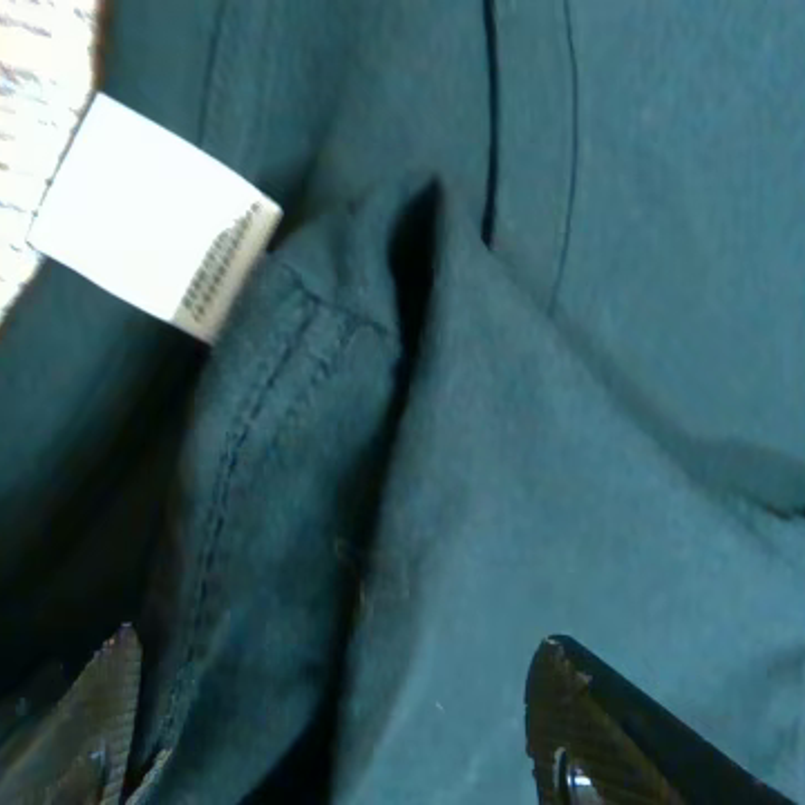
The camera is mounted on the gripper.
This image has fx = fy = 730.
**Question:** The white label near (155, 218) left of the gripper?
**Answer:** yes

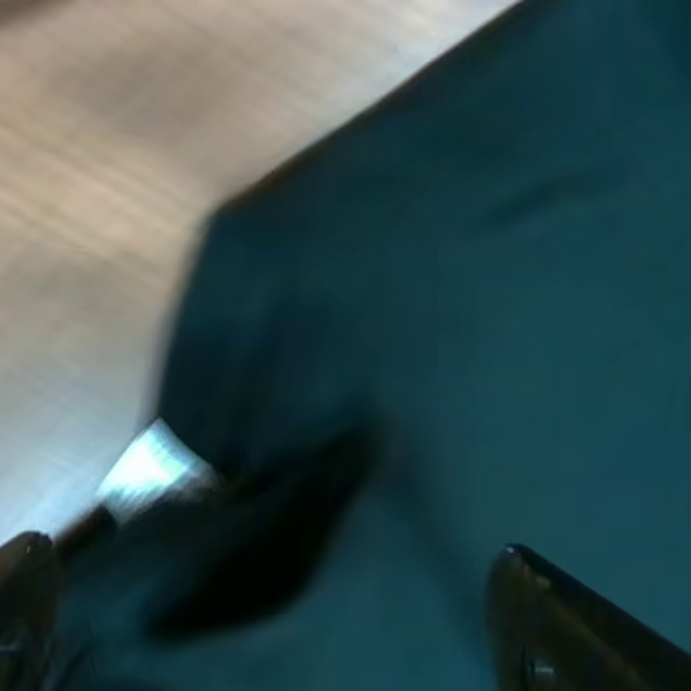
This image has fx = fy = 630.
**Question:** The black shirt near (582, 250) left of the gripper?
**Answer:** no

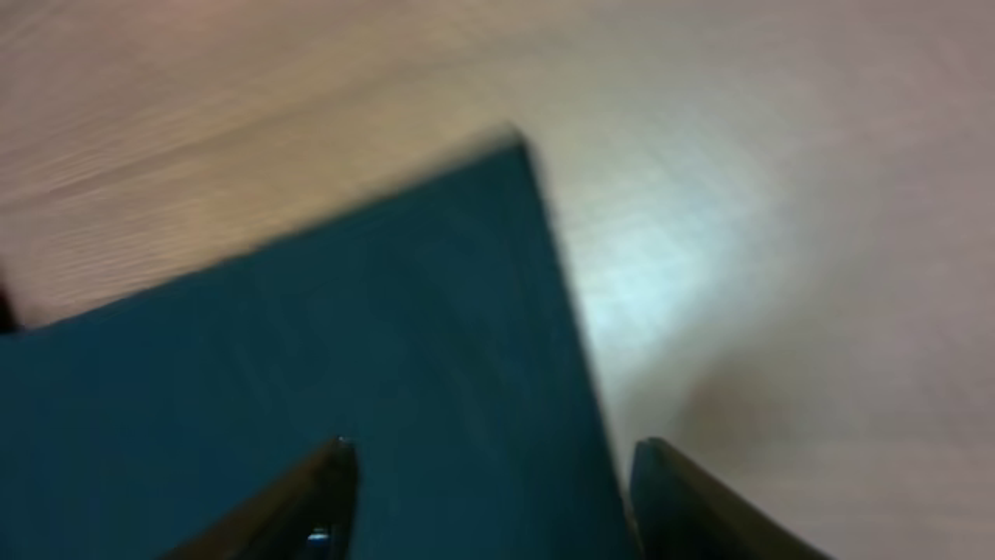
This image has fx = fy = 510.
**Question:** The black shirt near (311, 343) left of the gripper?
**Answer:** yes

